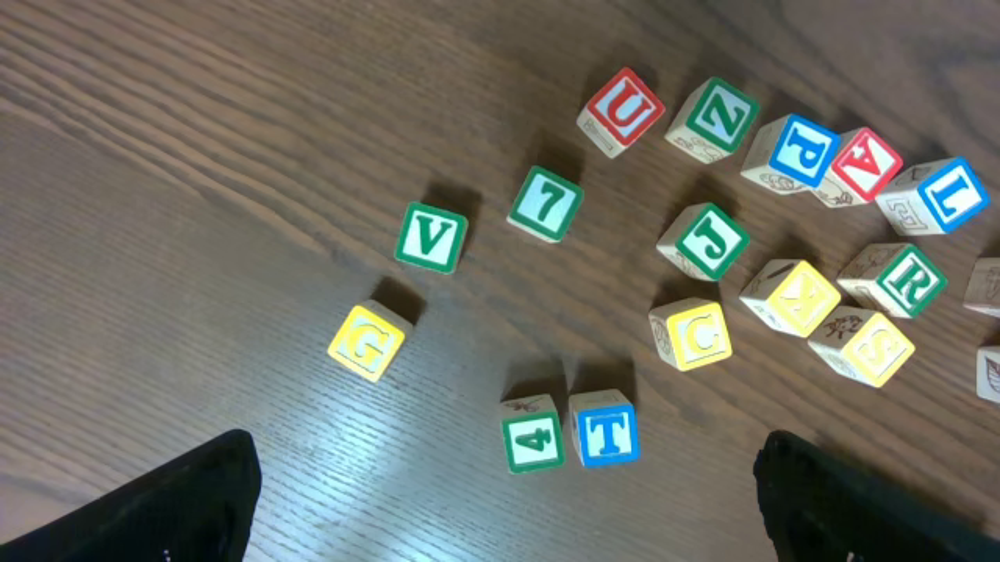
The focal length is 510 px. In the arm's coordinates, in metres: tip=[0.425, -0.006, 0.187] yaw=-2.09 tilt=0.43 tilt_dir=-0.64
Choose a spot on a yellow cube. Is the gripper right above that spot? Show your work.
Yellow cube: at (689, 320)
Spot straight below the gripper: (482, 329)
Gap right in the image ≈ 0.107 m
Gap up in the image ≈ 0.009 m
Image right, in the arm's axes = (cos(yaw), sin(yaw)) = (cos(-2.09), sin(-2.09)) = (-0.496, -0.868)
Image up, in the arm's axes = (-sin(yaw), cos(yaw)) = (0.868, -0.496)
Move = gap right · image right + gap up · image up = 0.107 · (-0.496, -0.868) + 0.009 · (0.868, -0.496) = (-0.045, -0.097) m
Goal = tip + move = (0.425, -0.006) + (-0.045, -0.097) = (0.380, -0.103) m
Distance to move = √((-0.045)² + (-0.097)²) = 0.107 m
Lined up (within 0.02 m)? 0.107 ≥ 0.02, so no
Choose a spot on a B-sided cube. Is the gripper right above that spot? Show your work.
B-sided cube: at (863, 345)
Spot straight below the gripper: (482, 329)
Gap right in the image ≈ 0.200 m
Gap up in the image ≈ -0.004 m
Image right, in the arm's axes = (cos(yaw), sin(yaw)) = (cos(-2.09), sin(-2.09)) = (-0.496, -0.868)
Image up, in the arm's axes = (-sin(yaw), cos(yaw)) = (0.868, -0.496)
Move = gap right · image right + gap up · image up = 0.200 · (-0.496, -0.868) + (-0.004) · (0.868, -0.496) = (-0.103, -0.172) m
Goal = tip + move = (0.425, -0.006) + (-0.103, -0.172) = (0.322, -0.178) m
Distance to move = √((-0.103)² + (-0.172)²) = 0.200 m
Lined up (within 0.02 m)? 0.200 ≥ 0.02, so no
